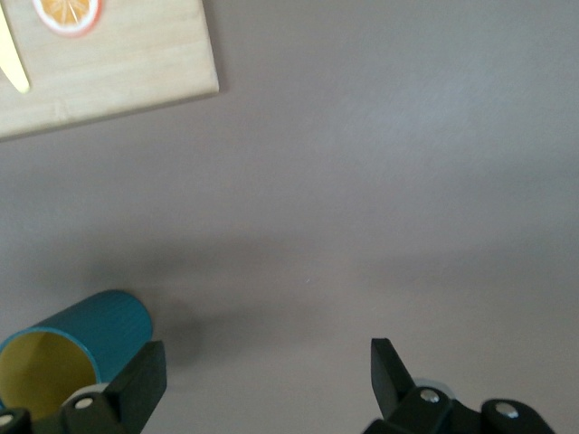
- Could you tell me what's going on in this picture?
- Black gripper fingers reach in over a plain grey surface, with a blue cup with a yellow inside lying on its side near one of them and a pale wooden board holding an orange citrus slice and a yellowish blade-like piece in the corner.
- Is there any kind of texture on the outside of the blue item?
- Yes, its outer surface looks finely ribbed or textured.
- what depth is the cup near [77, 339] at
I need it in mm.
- 247 mm
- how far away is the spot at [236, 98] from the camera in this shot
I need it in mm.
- 317 mm
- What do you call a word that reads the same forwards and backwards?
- It's called a palindrome.
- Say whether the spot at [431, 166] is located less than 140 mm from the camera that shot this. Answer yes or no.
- no
